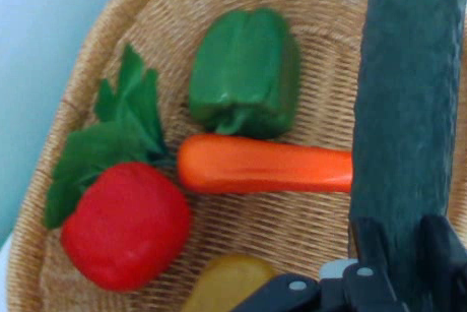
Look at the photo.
**If someone looks at a mirrored copy of this photo, which side, right or left, should they search for the red fruit seen at (125, 225)?**
right

**If you cut the photo in half but wanted to keep the red fruit seen at (125, 225), which half would you keep, right or left?**
left

**Suppose the cucumber gets flicked horizontally so it leaves the picture as soon as possible. Does it go left or right?**
right

**If you cut the photo in half but wanted to keep the cucumber, which half would you throw away, left or right?**
left

